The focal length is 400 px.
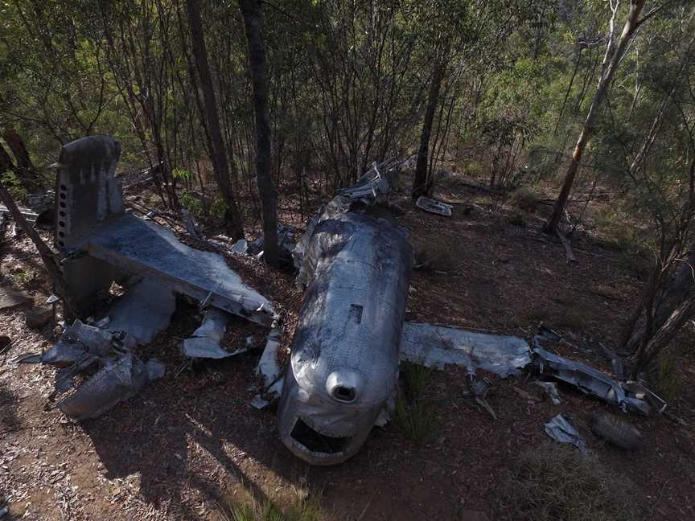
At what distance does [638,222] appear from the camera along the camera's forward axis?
9.73 m

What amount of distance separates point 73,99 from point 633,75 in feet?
53.9

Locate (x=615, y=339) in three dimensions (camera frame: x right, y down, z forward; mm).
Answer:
(5187, 1532, 7652)

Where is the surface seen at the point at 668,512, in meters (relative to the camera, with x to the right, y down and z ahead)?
(3.47, 2.73, 4.28)

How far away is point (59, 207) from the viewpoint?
547 centimetres

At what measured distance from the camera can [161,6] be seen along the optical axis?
7945 millimetres

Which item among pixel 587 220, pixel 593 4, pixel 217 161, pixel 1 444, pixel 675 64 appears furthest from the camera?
pixel 593 4

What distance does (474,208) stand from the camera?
548 inches

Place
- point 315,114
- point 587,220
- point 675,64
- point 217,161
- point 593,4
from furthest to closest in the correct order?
point 593,4 → point 587,220 → point 315,114 → point 217,161 → point 675,64

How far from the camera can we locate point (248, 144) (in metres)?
10.3

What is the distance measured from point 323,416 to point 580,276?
362 inches

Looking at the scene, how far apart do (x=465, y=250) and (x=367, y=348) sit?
24.7 feet

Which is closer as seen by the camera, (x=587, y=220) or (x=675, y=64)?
(x=675, y=64)

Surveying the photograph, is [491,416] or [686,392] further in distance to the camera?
[686,392]

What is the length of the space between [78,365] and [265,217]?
3.68m

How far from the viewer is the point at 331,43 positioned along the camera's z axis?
8359 mm

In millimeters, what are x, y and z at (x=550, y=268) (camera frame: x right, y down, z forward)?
(5428, 226, 10578)

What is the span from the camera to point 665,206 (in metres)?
5.63

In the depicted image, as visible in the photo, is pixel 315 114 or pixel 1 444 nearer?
pixel 1 444

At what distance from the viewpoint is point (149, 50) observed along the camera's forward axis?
28.5 ft

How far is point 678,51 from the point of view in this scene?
6355 mm

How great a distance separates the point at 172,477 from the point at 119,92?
8.14 metres

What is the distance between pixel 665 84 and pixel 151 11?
31.3 feet
